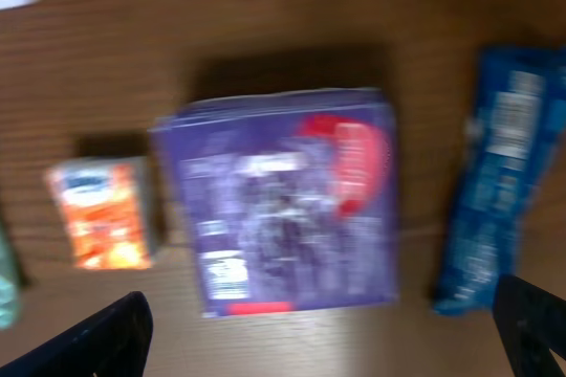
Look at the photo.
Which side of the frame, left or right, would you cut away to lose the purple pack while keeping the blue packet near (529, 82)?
left
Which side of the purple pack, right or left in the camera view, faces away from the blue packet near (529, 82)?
left
